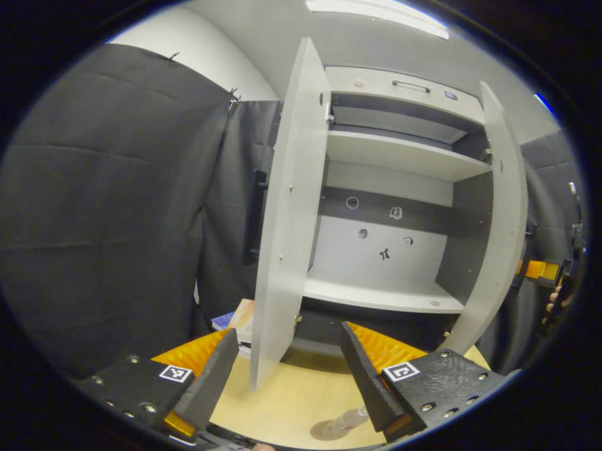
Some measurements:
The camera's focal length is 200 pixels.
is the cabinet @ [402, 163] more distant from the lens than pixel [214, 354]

yep

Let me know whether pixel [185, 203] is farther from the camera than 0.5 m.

yep

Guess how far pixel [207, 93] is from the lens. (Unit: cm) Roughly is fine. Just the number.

86

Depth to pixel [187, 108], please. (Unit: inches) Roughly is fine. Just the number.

30

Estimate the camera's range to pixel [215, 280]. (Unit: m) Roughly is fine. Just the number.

0.99

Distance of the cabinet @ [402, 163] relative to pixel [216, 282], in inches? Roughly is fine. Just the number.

42

